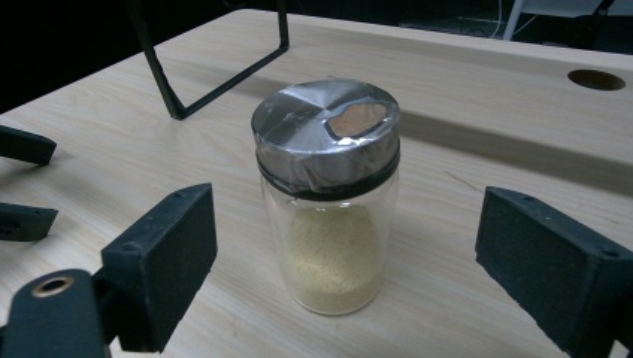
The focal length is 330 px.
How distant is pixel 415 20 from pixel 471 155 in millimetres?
2249

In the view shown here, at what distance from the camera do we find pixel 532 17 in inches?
66.19

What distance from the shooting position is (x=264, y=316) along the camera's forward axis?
0.565 ft

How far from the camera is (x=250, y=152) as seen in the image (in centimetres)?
27.8

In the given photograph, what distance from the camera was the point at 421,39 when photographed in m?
0.448

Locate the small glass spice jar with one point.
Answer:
(326, 199)

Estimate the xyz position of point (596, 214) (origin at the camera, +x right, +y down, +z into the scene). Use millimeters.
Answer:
(184, 23, 211)

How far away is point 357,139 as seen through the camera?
10.2 cm

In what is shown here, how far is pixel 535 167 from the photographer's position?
246 mm

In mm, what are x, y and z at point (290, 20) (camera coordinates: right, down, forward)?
(-43, -264, 539)

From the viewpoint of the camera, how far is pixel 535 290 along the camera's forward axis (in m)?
0.075

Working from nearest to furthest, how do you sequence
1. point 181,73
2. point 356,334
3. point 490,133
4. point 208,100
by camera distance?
point 356,334
point 490,133
point 208,100
point 181,73

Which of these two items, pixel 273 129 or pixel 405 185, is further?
pixel 405 185

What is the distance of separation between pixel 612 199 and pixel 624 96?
0.168 m

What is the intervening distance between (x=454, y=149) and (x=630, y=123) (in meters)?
0.164

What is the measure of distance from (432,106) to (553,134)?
10.4 cm

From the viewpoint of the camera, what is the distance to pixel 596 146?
10.29 inches

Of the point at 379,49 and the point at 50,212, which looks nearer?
the point at 50,212
